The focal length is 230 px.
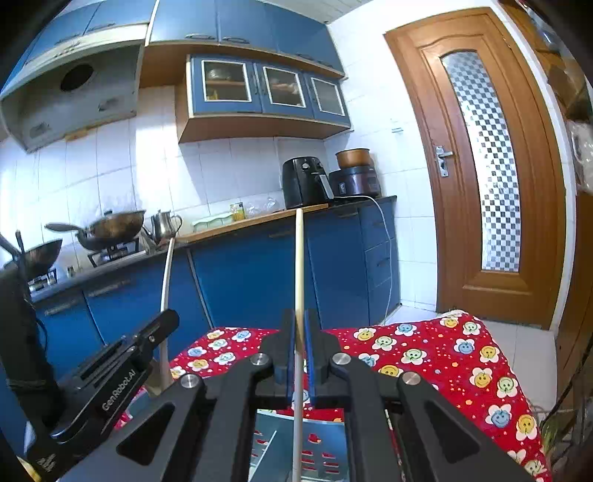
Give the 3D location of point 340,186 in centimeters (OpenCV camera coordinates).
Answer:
(26.9, -43.9, 134.4)

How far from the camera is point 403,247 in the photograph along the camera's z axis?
4.622 feet

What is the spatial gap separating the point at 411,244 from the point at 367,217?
1.351ft

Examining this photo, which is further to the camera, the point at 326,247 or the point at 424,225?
the point at 424,225

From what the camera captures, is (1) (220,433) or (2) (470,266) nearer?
(1) (220,433)

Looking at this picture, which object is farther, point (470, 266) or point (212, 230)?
point (470, 266)

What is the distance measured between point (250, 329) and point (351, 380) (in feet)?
1.433

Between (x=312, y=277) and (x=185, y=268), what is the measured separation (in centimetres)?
52.8

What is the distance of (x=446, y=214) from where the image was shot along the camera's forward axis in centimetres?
109.2

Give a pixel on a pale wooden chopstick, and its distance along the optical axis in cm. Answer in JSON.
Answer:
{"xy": [299, 267], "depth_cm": 13.7}

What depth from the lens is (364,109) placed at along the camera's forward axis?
127.2 centimetres

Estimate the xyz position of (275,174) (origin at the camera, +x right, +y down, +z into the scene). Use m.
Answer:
(-0.138, -0.533, 1.402)

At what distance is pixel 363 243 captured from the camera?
1181mm

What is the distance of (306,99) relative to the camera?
3.703 ft

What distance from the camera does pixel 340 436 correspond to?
0.116 m

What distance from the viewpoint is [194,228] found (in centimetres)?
104.5

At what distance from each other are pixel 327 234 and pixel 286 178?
449 millimetres

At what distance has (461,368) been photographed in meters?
0.223
